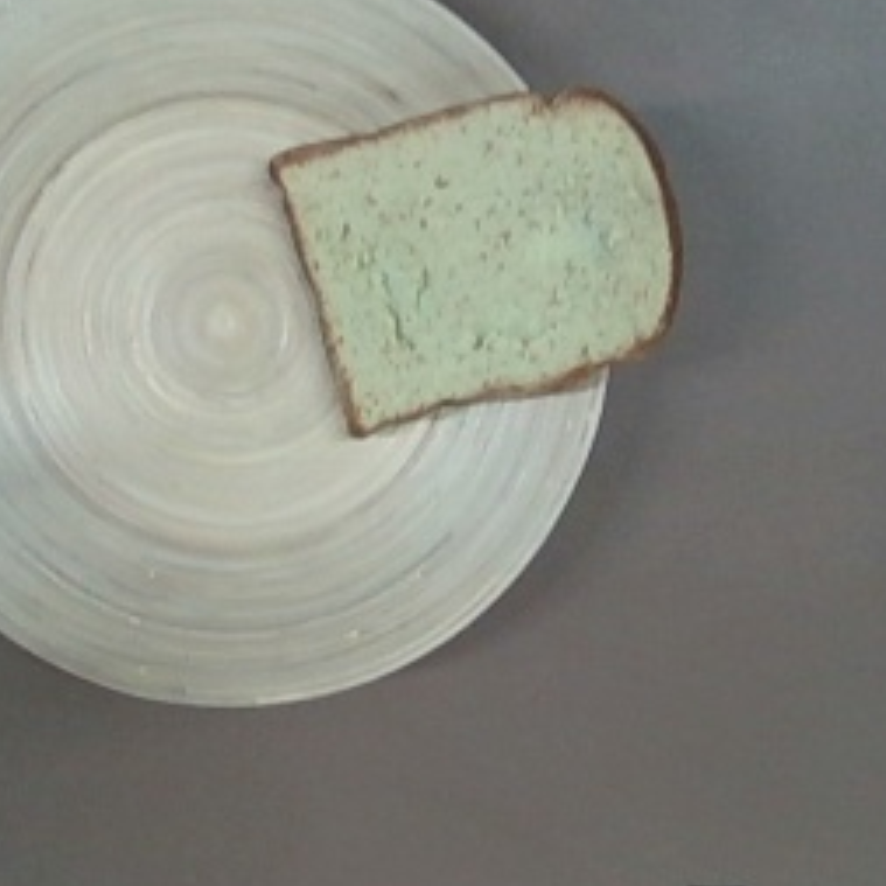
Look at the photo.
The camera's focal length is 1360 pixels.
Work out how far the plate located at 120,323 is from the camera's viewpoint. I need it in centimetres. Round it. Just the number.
55
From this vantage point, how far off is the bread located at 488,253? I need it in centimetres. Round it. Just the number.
50
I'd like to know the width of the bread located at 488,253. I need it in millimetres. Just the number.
142
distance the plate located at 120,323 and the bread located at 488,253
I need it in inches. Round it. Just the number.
6
